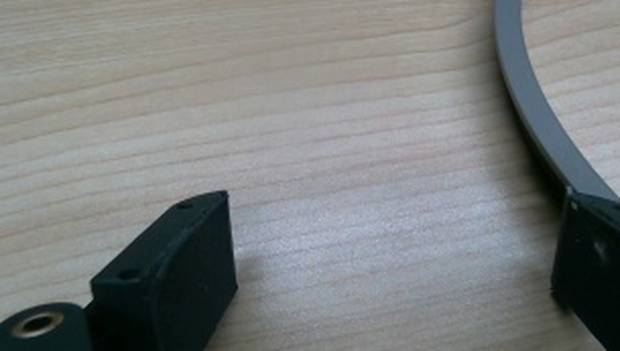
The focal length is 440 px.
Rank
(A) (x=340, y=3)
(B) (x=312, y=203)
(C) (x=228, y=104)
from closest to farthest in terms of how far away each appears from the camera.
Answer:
1. (B) (x=312, y=203)
2. (C) (x=228, y=104)
3. (A) (x=340, y=3)

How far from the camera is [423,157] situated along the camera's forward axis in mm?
119

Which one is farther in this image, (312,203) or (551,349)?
(312,203)

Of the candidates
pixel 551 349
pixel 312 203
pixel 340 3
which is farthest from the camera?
pixel 340 3

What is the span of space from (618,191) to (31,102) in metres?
0.169

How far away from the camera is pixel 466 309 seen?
0.096 metres

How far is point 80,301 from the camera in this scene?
10.6 centimetres

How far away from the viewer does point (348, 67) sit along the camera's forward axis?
0.138m

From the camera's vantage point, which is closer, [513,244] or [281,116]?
[513,244]

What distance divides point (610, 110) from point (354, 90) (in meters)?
0.075

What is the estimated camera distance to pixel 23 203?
0.400 ft

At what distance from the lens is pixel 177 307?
69 millimetres

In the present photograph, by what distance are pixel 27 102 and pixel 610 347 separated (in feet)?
0.531

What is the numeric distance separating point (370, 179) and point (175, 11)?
9.4cm

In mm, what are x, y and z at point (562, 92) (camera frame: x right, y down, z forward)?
(75, -25, 126)

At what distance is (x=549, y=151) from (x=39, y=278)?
0.122 meters

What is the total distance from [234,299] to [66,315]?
0.144 feet

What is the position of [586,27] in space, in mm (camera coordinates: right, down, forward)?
(92, -49, 140)

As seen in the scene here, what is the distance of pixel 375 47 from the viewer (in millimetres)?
142

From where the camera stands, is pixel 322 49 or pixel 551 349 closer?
pixel 551 349

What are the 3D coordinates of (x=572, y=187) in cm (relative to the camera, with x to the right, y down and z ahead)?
(5.2, 0.2, 8.3)

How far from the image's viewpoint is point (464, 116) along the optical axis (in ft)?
0.409

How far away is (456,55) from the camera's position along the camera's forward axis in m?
0.138
